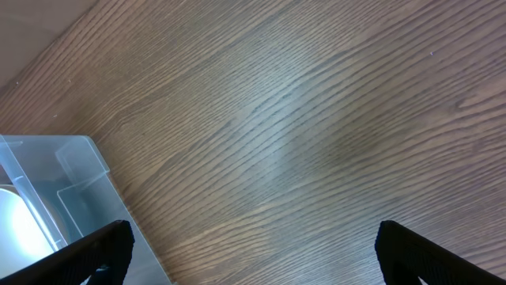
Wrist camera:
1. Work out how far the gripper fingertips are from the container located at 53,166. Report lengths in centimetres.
35.8cm.
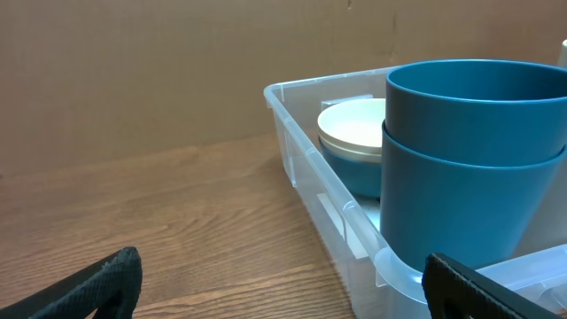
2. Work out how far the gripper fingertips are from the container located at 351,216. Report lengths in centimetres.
9.6cm.
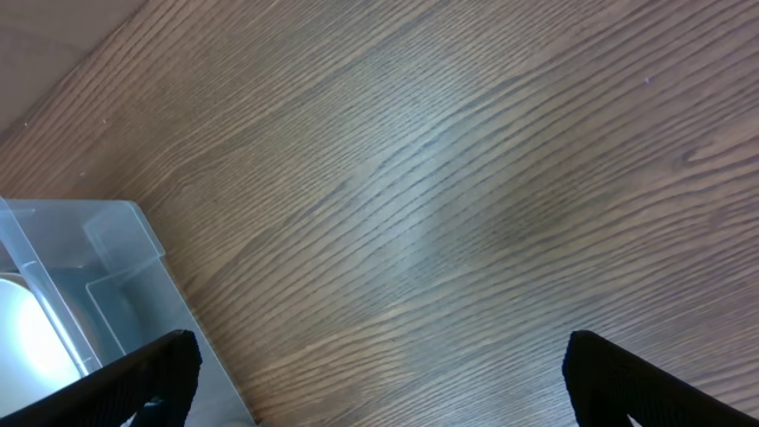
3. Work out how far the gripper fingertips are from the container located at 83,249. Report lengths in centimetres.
37.5cm.
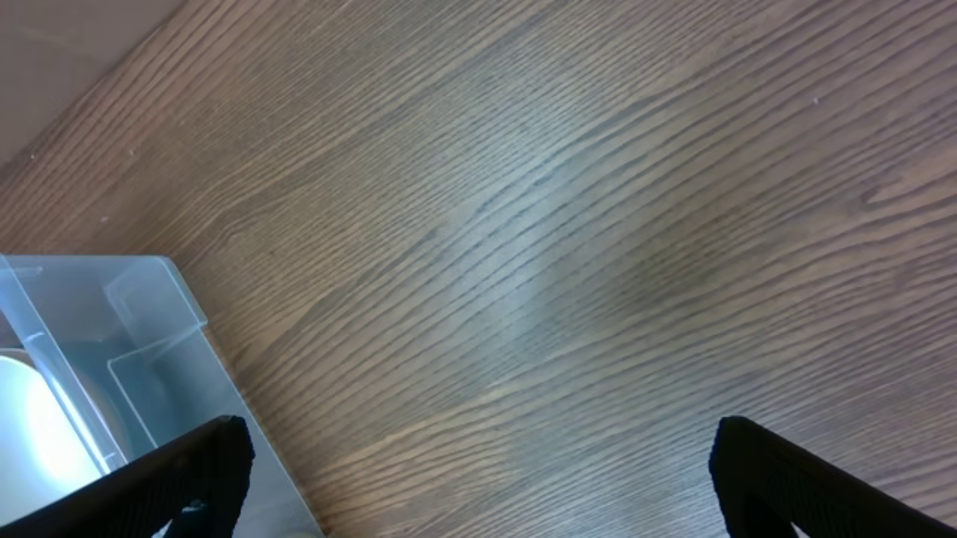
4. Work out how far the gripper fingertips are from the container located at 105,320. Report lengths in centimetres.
36.4cm.
